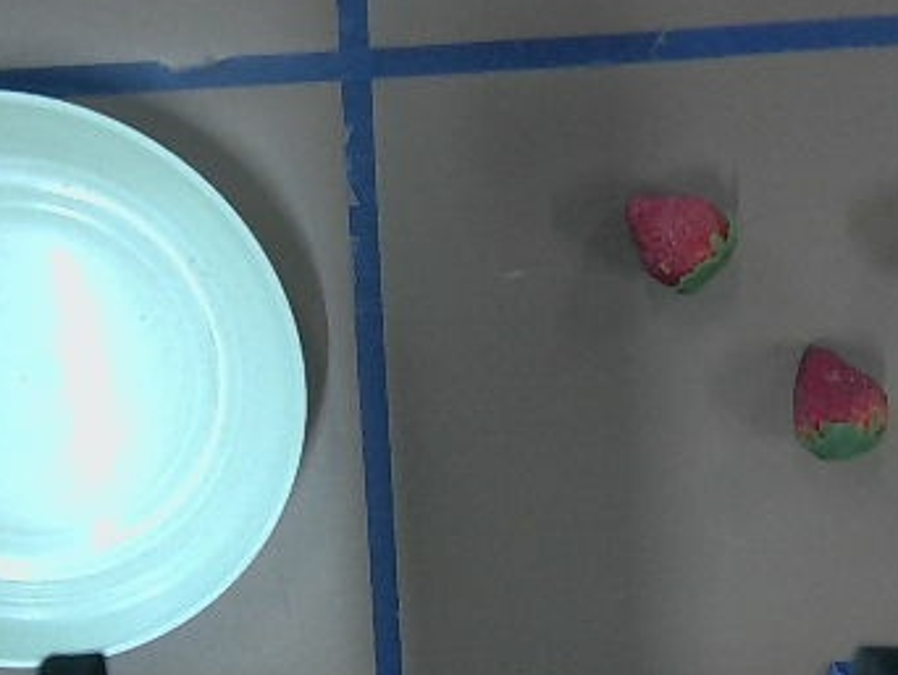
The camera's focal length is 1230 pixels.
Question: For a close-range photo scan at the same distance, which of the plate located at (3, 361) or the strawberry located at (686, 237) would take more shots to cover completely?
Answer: the plate

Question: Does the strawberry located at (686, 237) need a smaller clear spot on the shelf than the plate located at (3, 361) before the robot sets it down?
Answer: yes

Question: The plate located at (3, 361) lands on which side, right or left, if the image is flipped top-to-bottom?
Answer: left

